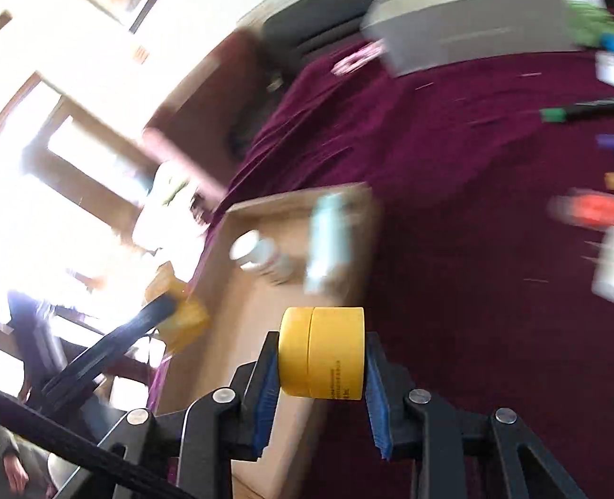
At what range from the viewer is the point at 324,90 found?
18.52 inches

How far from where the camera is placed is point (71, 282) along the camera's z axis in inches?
84.58

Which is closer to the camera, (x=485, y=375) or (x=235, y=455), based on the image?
(x=235, y=455)

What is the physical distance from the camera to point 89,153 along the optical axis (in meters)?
2.32

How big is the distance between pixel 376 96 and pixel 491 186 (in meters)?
0.23

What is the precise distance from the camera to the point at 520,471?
0.122ft

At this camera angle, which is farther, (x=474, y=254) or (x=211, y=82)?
(x=211, y=82)

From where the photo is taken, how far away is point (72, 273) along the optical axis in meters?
2.16

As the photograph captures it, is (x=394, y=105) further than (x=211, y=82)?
No

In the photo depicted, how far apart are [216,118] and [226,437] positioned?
145.0cm

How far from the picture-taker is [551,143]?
6.94 inches

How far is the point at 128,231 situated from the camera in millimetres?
2665

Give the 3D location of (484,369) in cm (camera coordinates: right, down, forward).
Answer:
(11.1, 7.4, 14.7)

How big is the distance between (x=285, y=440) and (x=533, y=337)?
0.20m

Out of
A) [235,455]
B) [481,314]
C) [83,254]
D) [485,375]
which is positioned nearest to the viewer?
[235,455]

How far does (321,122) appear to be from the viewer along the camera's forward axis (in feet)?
1.31

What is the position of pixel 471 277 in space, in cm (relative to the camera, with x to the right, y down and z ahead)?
(11.6, 1.8, 18.2)

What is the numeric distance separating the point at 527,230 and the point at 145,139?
138.2 centimetres

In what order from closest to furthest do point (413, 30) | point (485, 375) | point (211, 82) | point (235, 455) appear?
point (235, 455)
point (485, 375)
point (413, 30)
point (211, 82)

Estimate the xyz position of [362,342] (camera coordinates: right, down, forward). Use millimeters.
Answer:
(20, 34, 101)

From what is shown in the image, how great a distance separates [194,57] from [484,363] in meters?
2.30

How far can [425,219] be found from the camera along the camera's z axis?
228 mm

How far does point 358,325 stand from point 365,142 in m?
0.27
